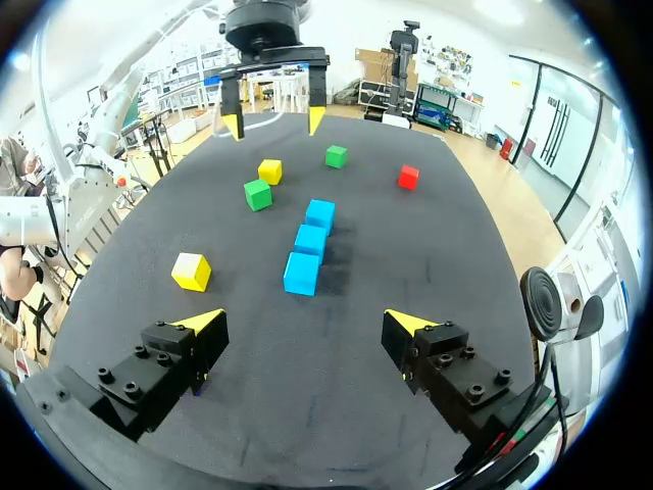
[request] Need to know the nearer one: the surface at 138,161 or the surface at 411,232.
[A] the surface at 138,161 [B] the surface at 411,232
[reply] B
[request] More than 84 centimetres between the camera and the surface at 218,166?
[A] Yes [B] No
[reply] B
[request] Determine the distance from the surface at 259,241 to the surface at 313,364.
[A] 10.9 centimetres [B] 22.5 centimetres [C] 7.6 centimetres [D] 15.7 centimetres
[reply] D
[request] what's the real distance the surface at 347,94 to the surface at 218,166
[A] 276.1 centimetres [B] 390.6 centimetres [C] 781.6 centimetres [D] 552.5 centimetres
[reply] B
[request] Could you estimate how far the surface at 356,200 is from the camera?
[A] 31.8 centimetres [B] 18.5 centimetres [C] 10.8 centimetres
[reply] A
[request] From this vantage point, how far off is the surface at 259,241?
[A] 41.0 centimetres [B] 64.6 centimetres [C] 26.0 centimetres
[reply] C
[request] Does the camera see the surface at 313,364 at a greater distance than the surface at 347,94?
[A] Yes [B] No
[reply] B
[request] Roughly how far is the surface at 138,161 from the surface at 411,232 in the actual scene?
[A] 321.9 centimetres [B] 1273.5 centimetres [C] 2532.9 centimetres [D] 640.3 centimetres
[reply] A
